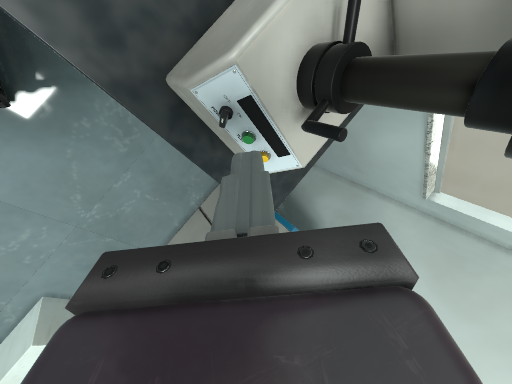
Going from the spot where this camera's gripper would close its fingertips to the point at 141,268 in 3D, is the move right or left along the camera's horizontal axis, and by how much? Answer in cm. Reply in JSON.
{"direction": "left", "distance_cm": 3.1}

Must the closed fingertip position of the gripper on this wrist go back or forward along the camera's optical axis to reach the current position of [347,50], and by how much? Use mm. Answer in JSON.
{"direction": "forward", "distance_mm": 93}

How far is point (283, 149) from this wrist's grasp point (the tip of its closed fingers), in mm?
209

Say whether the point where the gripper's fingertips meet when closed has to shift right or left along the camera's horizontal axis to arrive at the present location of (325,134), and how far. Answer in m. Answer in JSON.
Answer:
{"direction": "right", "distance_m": 0.087}

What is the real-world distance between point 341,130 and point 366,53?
0.122 m

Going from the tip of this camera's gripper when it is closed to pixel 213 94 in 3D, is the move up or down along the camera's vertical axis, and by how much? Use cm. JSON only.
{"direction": "up", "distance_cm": 11.5}

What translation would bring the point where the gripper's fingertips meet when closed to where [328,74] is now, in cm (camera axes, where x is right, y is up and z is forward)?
(9.3, 12.7, 10.2)

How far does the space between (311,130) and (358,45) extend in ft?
0.372

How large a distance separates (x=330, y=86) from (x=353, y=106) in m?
0.061

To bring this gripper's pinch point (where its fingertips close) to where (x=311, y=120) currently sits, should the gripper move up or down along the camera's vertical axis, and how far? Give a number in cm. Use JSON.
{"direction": "up", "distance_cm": 7.5}

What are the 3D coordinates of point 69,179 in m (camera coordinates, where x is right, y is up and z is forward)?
(-0.915, 0.061, 1.023)

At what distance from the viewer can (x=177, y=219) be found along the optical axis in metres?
1.456

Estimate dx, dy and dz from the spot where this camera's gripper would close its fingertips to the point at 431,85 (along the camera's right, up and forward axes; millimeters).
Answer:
(164, 80, 38)

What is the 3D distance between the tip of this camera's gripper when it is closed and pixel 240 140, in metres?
0.214

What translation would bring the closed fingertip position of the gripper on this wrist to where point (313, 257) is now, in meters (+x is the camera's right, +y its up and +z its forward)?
(0.021, -0.036, -0.094)

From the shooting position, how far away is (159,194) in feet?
4.290

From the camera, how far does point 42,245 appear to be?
1.077m

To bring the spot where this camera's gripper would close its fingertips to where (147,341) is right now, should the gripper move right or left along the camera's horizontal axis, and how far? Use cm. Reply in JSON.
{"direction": "left", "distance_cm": 2.0}

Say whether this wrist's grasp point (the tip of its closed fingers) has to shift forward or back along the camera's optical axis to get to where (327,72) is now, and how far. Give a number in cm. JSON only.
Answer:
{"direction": "forward", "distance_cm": 10.3}

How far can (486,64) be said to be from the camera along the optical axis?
16.4 cm
